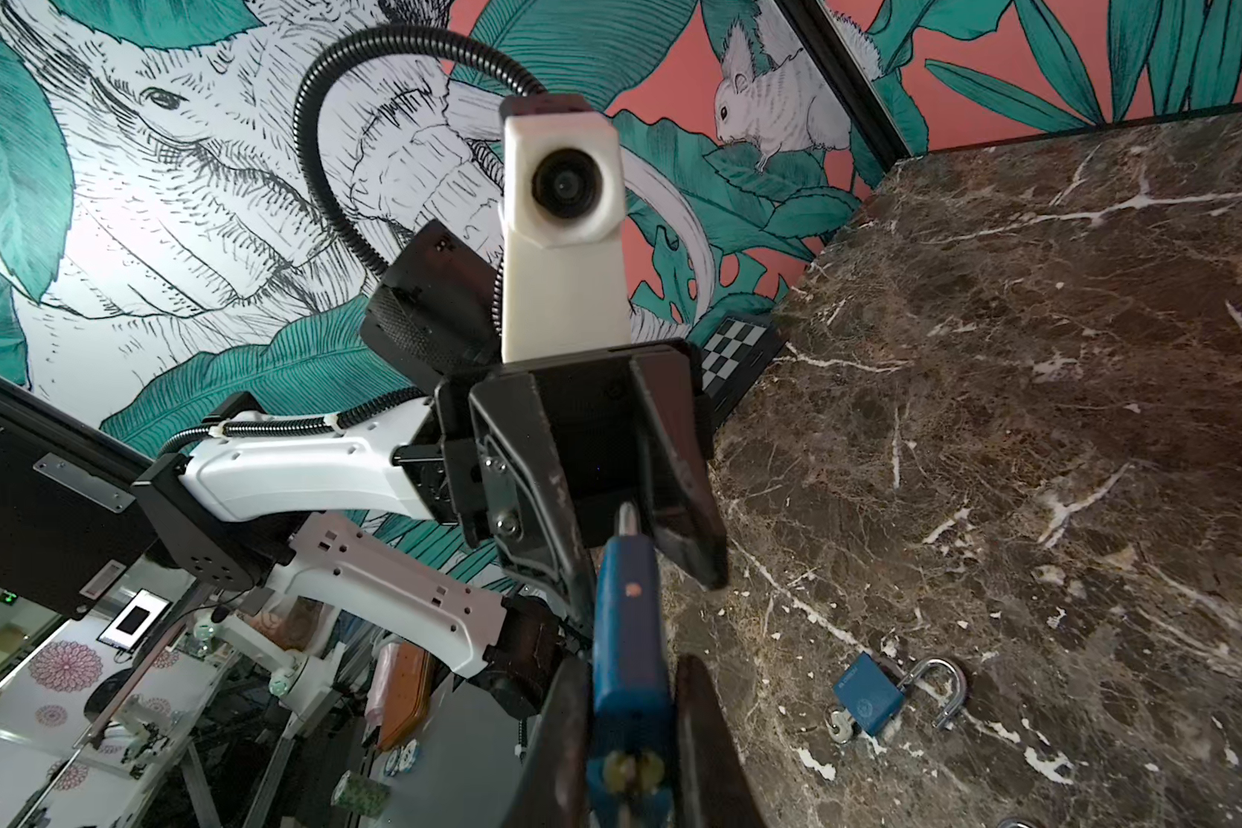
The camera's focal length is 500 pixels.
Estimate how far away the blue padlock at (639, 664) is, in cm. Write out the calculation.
True span ≈ 1.1 cm
Edges: (592, 663), (667, 666)
Span in pixels = √((667 - 592)² + (666 - 663)²) = 75 px
Distance from the camera = focal length · true span / span in pixels = 500 · 1.1 / 75 = 7.3 cm
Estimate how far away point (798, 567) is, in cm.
45.4
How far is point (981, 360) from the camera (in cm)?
43.9
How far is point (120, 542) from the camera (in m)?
0.713
